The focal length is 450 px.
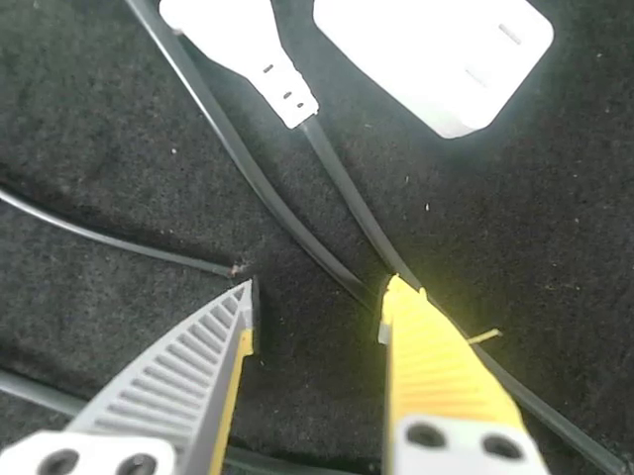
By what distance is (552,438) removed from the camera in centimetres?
13.7

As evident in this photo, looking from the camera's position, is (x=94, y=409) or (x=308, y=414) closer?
(x=94, y=409)

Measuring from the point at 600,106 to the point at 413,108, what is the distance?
0.056 m

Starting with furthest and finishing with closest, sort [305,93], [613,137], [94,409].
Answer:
1. [613,137]
2. [305,93]
3. [94,409]

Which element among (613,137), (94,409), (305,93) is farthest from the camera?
(613,137)

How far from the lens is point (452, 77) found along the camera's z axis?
0.096m

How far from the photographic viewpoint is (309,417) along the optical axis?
0.419 ft

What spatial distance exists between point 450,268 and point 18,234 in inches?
4.41

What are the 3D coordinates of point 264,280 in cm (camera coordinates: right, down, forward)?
(-1.1, 1.3, 11.9)

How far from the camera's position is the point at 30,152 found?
109 millimetres

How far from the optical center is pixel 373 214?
0.120m

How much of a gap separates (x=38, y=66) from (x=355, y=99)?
0.249 feet

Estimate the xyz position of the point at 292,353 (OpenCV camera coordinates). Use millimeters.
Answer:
(-4, 34, 124)

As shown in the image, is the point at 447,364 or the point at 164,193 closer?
the point at 447,364

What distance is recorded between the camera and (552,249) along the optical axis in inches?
5.01

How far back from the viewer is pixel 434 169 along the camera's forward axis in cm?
12.0

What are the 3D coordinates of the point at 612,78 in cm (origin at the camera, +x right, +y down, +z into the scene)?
(8.3, -4.1, 12.2)

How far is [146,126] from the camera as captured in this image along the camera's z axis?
110mm

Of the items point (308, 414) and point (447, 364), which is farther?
point (308, 414)

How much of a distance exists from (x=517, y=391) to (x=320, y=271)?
0.220 feet

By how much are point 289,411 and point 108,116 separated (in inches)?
3.59

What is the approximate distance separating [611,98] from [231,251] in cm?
11.1

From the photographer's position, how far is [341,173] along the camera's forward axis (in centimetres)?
11.6
